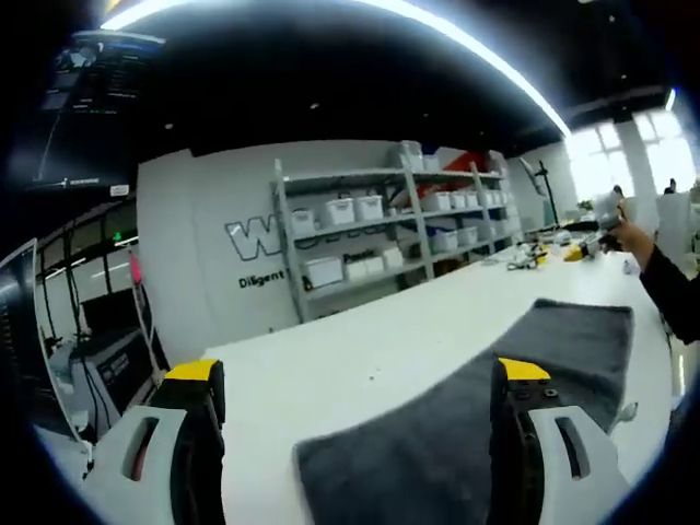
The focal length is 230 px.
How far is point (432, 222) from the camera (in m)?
3.608
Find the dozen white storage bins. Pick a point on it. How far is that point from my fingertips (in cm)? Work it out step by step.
Where the fingertips would meet: pixel (349, 351), depth ≈ 12.4 cm
Dozen white storage bins: pixel (339, 211), depth ≈ 219.4 cm
Ahead = object depth - fingertip depth = 219.4 - 12.4 = 207.0 cm
Right of the fingertips ≈ -13.4 cm
Down from the fingertips ≈ -52.8 cm
Total distance = √(ahead² + right² + down²) = √(207.0² + (-13.4)² + (-52.8)²) = 214.0 cm
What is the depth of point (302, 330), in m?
0.892
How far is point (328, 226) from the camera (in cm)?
223.9
